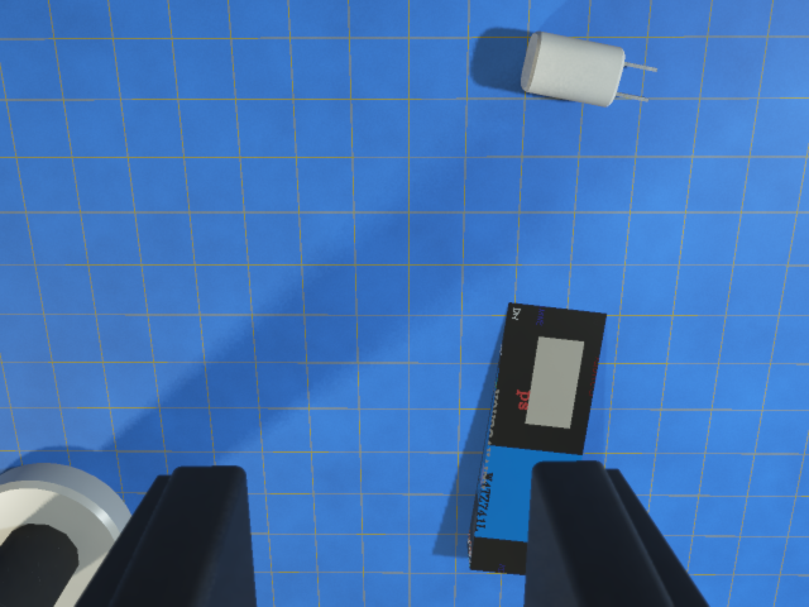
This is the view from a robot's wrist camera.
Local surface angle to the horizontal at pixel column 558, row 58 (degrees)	3°
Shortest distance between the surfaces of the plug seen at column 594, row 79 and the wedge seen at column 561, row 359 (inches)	4.0 inches
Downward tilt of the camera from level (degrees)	70°
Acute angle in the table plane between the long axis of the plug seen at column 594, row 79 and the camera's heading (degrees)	81°
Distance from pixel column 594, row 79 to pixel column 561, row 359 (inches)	5.5 inches
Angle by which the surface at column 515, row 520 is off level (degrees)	9°
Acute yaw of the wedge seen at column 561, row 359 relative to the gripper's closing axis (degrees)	83°
